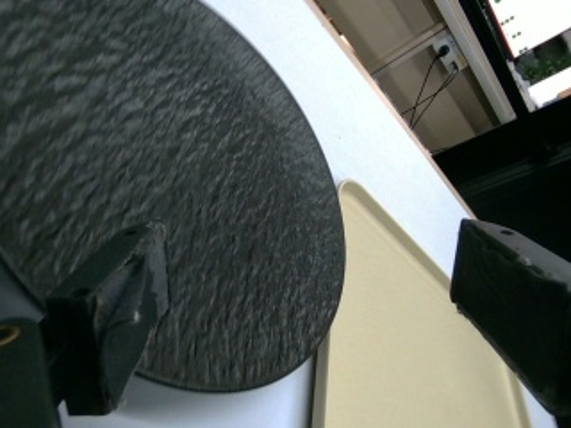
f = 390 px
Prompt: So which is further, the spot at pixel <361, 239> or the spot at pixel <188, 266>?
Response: the spot at pixel <361, 239>

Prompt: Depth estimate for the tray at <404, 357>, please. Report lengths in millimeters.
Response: 297 mm

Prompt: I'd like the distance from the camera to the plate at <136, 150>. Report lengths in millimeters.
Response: 168 mm

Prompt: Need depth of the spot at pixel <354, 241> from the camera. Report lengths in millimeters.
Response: 298 mm

